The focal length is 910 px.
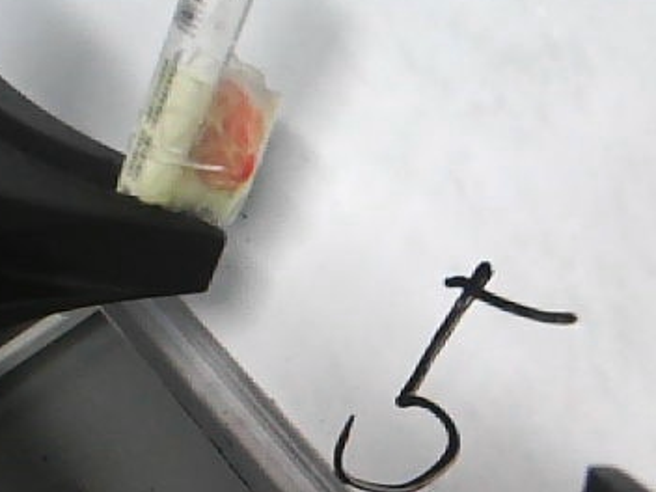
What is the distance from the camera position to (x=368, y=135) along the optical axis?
0.264 m

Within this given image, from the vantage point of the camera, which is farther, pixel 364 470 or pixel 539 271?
pixel 364 470

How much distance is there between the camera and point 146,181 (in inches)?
9.21

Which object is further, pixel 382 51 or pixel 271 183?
pixel 271 183

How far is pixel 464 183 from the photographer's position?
246 mm

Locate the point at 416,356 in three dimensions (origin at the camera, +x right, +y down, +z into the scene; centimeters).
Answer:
(2.5, 3.1, 25.7)

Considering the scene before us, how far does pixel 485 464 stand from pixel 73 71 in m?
0.213

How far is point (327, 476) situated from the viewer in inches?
10.96

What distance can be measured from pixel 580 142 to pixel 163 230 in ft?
0.353

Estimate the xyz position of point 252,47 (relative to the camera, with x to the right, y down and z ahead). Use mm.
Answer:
(-24, -62, 290)

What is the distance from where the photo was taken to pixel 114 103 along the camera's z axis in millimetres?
335

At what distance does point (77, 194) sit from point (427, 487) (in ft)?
0.410

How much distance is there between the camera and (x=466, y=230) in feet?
0.807

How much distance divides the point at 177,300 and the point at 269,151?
67 mm

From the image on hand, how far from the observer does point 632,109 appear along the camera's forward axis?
0.218 m

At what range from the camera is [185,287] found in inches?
9.91

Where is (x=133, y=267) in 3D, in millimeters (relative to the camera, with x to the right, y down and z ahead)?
(-51, 6, 241)

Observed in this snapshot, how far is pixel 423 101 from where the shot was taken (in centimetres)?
25.3

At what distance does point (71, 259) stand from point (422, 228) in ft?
0.309

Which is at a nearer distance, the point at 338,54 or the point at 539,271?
the point at 539,271

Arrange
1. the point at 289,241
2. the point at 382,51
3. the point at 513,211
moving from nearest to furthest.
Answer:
the point at 513,211, the point at 382,51, the point at 289,241

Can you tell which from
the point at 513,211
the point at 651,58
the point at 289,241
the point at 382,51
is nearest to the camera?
the point at 651,58

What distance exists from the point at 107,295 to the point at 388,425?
0.290ft
